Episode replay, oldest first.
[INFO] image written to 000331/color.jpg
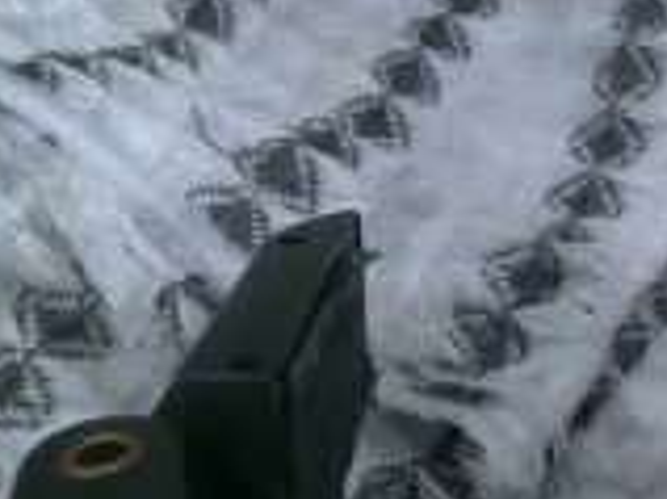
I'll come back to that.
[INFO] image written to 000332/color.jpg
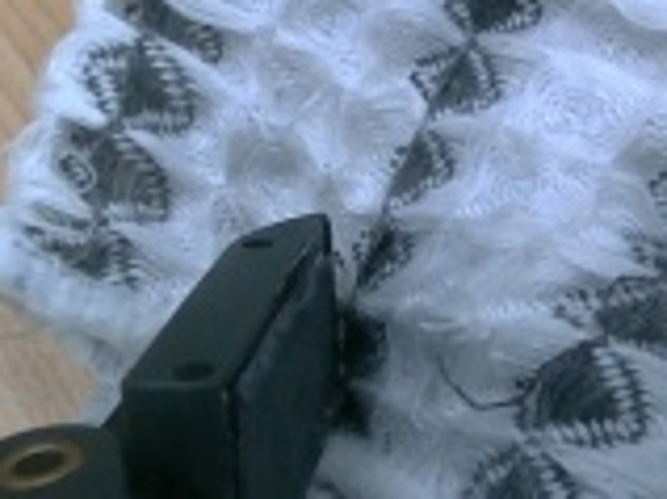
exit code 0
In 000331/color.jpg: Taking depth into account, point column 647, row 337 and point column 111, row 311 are 69 millimeters apart.
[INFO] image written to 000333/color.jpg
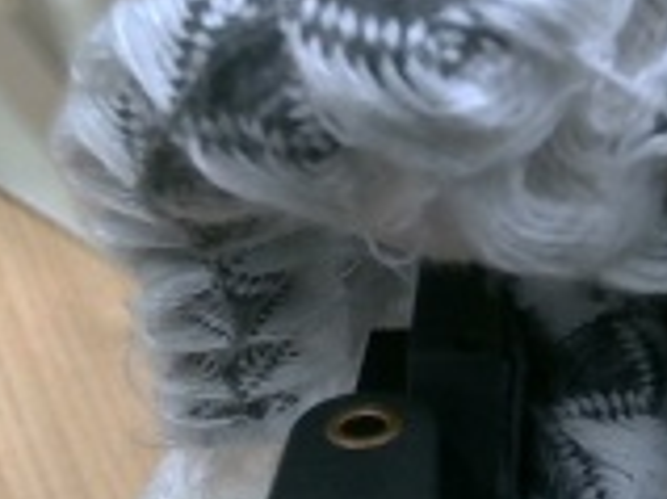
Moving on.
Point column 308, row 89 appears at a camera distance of 65 millimeters.
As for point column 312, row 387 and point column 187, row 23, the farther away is point column 312, row 387.
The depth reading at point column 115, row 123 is 75 millimeters.
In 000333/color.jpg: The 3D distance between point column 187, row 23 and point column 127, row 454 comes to 117 millimeters.
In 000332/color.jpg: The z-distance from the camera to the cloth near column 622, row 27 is 88 millimeters.
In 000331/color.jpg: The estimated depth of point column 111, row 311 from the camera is 102 millimeters.
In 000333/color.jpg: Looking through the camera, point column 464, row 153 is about 62 millimeters away.
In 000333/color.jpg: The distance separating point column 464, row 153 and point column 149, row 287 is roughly 35 millimeters.
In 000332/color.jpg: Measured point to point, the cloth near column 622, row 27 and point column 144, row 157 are 51 millimeters apart.
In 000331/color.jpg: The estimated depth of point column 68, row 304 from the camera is 104 millimeters.
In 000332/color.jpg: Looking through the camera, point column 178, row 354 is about 70 millimeters away.
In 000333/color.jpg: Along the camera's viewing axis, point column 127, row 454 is 171 millimeters out.
